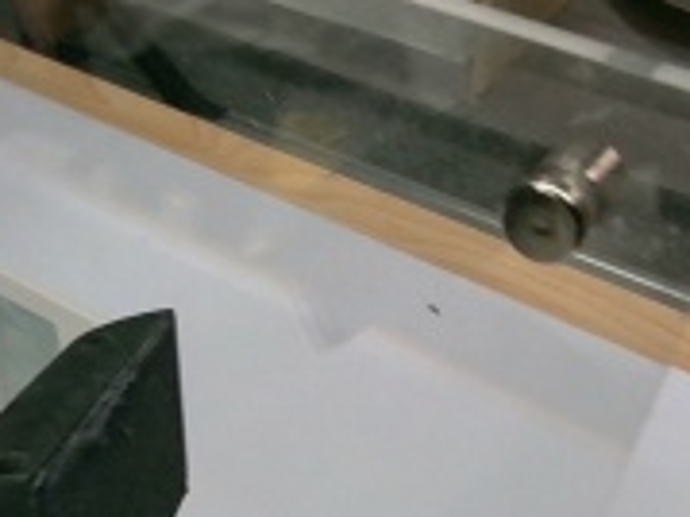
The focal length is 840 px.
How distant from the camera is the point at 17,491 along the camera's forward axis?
0.066 metres

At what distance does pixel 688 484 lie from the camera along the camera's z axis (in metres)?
0.300

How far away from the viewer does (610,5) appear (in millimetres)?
1755

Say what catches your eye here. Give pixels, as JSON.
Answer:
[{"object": "shiny metal bolt", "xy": [553, 206]}]

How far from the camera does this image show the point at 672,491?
0.298 meters
